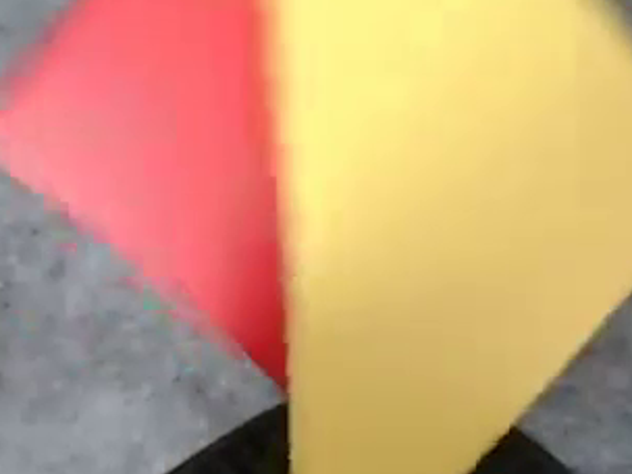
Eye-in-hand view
If I drew a straight line from the yellow triangle seen at (439, 194) to the spot at (94, 246), how long would it be? Report lengths in centimeters. Roughly is fine. Digits only.
Answer:
5
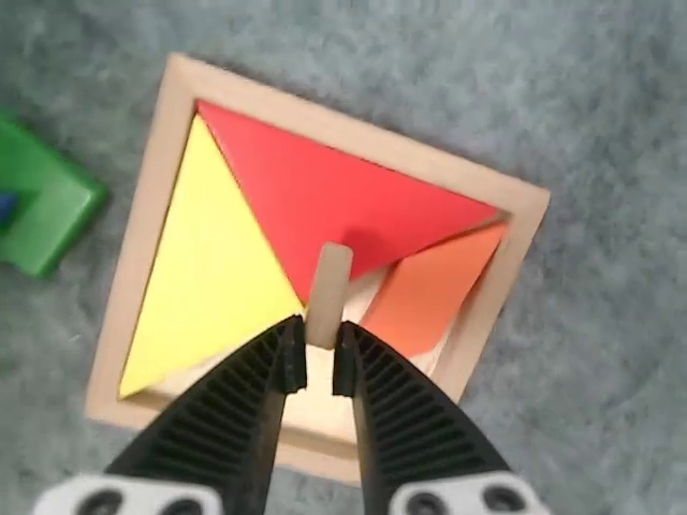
If I drew a straight line from the red triangle seen at (323, 182) to the square wooden tray seen at (151, 173), how long would it be? Report lengths in centimeters. Roughly is fine. Digits only.
Answer:
5
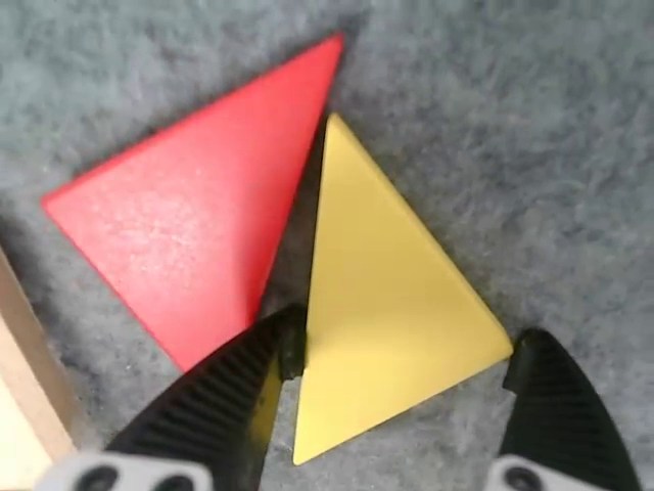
If I drew a straight line from the spot at (617, 119) to the yellow triangle seen at (377, 317), how long would it be? Report lengths in centimeters. Roughly is fine. Digits only.
Answer:
6
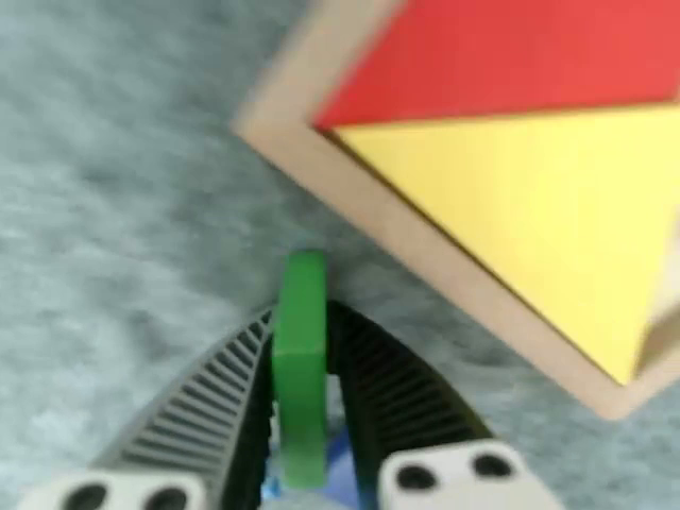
If I drew a straight line from the spot at (526, 390) to the spot at (531, 241), how long would it be? Report lengths in centimeters. Roughly is fine. Digits only.
Answer:
5
